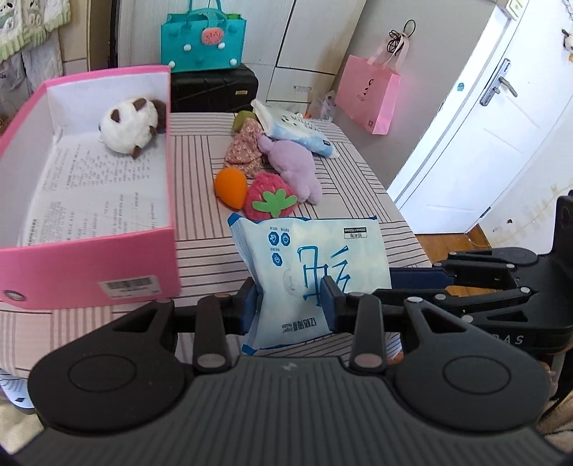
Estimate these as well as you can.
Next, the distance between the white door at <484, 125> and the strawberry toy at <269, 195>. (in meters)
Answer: 1.003
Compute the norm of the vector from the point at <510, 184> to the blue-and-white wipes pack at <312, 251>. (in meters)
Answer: 1.678
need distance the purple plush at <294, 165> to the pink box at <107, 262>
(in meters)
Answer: 0.260
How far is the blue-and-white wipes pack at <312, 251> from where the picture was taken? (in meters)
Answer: 0.168
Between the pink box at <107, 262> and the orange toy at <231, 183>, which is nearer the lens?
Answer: pink box
